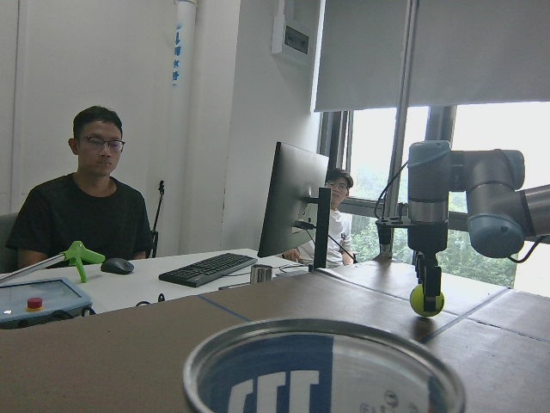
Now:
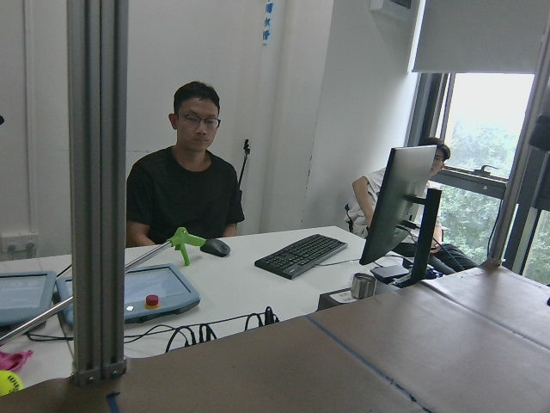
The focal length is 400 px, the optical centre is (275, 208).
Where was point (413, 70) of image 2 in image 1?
[315, 110]
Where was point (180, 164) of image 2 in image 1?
[83, 190]
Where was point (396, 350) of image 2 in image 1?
[282, 313]
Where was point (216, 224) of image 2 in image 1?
[122, 251]
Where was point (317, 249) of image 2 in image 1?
[226, 263]
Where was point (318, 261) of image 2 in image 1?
[226, 272]
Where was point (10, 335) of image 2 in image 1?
out of view
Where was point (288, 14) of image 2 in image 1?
[194, 59]
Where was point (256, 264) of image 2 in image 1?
[160, 277]
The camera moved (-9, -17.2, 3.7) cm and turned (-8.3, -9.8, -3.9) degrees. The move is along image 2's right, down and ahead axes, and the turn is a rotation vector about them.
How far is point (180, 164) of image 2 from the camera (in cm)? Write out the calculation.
Match in image 1: (83, 190)
Lens distortion: small
Without the rotation = (83, 190) rotated by (8.3, 9.8, 3.9) degrees = (162, 124)
Parallax in y = 124 − 164 = -40 px
Pixels from centre = 124 − 208 = -84 px
Depth = (focal length × move down − pixels from centre × move ahead) / parallax = (400 × (-17.2) − (-84) × 3.7) / (-40) = (-6880 − (-310.8)) / (-40) = -6569.2 / (-40) = 164.2 cm
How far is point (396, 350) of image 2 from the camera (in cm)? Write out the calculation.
Match in image 1: (282, 313)
Lens distortion: small
Without the rotation = (282, 313) rotated by (8.3, 9.8, 3.9) degrees = (345, 257)
Parallax in y = 257 − 350 = -93 px
Pixels from centre = 257 − 208 = 49 px
Depth = (focal length × move down − pixels from centre × move ahead) / parallax = (400 × (-17.2) − 49 × 3.7) / (-93) = (-6880 − 181.3) / (-93) = -7061.3 / (-93) = 75.9 cm
